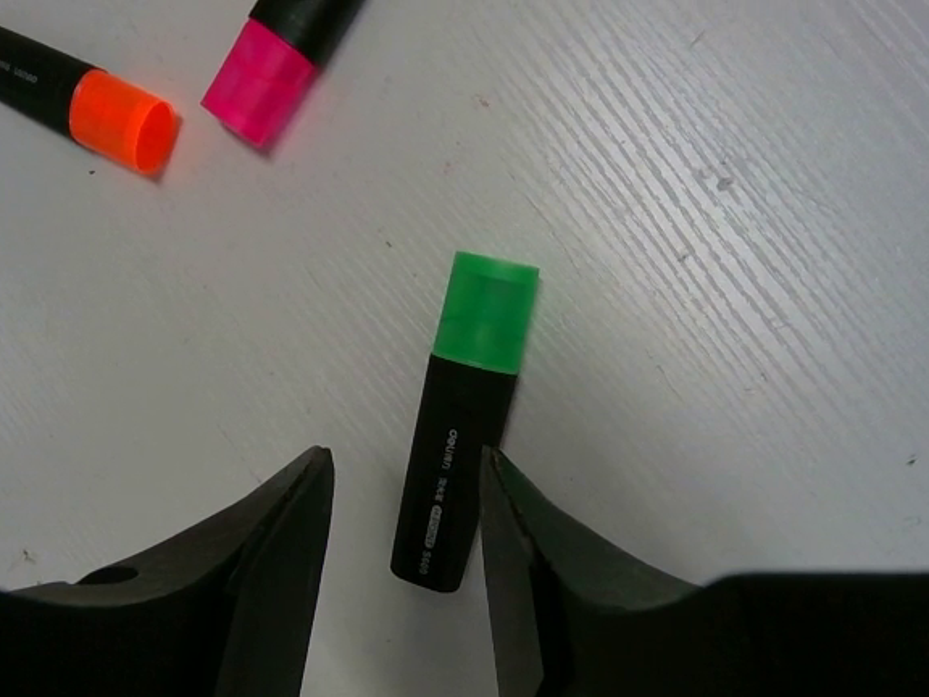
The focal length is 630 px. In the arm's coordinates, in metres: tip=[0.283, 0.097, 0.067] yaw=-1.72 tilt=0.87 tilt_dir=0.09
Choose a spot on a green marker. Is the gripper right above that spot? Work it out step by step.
Green marker: pixel (489, 296)
Going straight down, the gripper lands at: (451, 442)
Offset right in the image ≈ 0.012 m
Offset up in the image ≈ 0.043 m
Image right, in the arm's axes = (cos(yaw), sin(yaw)) = (cos(-1.72), sin(-1.72)) = (-0.149, -0.989)
Image up, in the arm's axes = (-sin(yaw), cos(yaw)) = (0.989, -0.149)
Move = offset right · image right + offset up · image up = 0.012 · (-0.149, -0.989) + 0.043 · (0.989, -0.149) = (0.041, -0.018) m
Goal = tip + move = (0.283, 0.097) + (0.041, -0.018) = (0.324, 0.079) m
Distance to move = √(0.041² + (-0.018)²) = 0.045 m
Lined up (within 0.02 m)? 0.045 ≥ 0.02, so no
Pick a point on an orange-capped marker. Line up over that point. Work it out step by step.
Orange-capped marker: pixel (63, 92)
Going straight down, the gripper lands at: (451, 442)
Offset right in the image ≈ -0.141 m
Offset up in the image ≈ 0.119 m
Image right, in the arm's axes = (cos(yaw), sin(yaw)) = (cos(-1.72), sin(-1.72)) = (-0.149, -0.989)
Image up, in the arm's axes = (-sin(yaw), cos(yaw)) = (0.989, -0.149)
Move = offset right · image right + offset up · image up = -0.141 · (-0.149, -0.989) + 0.119 · (0.989, -0.149) = (0.139, 0.122) m
Goal = tip + move = (0.283, 0.097) + (0.139, 0.122) = (0.422, 0.219) m
Distance to move = √(0.139² + 0.122²) = 0.185 m
Lined up before the move (within 0.02 m)? 0.185 ≥ 0.02, so no
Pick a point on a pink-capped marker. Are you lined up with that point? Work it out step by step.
Pink-capped marker: pixel (289, 37)
Going straight down, the gripper lands at: (451, 442)
Offset right in the image ≈ -0.052 m
Offset up in the image ≈ 0.126 m
Image right, in the arm's axes = (cos(yaw), sin(yaw)) = (cos(-1.72), sin(-1.72)) = (-0.149, -0.989)
Image up, in the arm's axes = (-sin(yaw), cos(yaw)) = (0.989, -0.149)
Move = offset right · image right + offset up · image up = -0.052 · (-0.149, -0.989) + 0.126 · (0.989, -0.149) = (0.132, 0.033) m
Goal = tip + move = (0.283, 0.097) + (0.132, 0.033) = (0.415, 0.130) m
Distance to move = √(0.132² + 0.033²) = 0.136 m
Lined up (within 0.02 m)? 0.136 ≥ 0.02, so no
